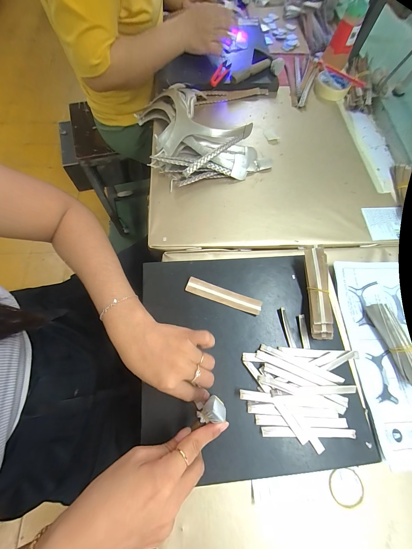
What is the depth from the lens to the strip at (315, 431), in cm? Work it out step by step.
Edge pixels: (261, 432), (355, 433)
True size parallel to the image plane ~ 12.4 cm
Apparent size = sqrt((355 - 261)**2 + (433 - 432)**2) = 94 px
Focal length ~ 220 px
Depth = focal length * true size / apparent size = 220 * 12.4 / 94 = 29.0 cm
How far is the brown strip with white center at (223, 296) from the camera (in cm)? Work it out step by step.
Edge pixels: (186, 283), (261, 310)
True size parallel to the image plane ~ 12.6 cm
Apparent size = sqrt((261 - 186)**2 + (310 - 283)**2) = 80 px
Depth = focal length * true size / apparent size = 220 * 12.6 / 80 = 34.6 cm
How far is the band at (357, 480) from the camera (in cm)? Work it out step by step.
Edge pixels: (346, 468), (346, 509)
True size parallel to the image plane ~ 5.3 cm
Apparent size = 509 - 468 = 41 px
Depth = focal length * true size / apparent size = 220 * 5.3 / 41 = 28.4 cm
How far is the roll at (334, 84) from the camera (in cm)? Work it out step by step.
Edge pixels: (315, 79), (345, 95)
True size parallel to the image plane ~ 9.1 cm
Apparent size = sqrt((345 - 315)**2 + (95 - 79)**2) = 34 px
Depth = focal length * true size / apparent size = 220 * 9.1 / 34 = 58.9 cm
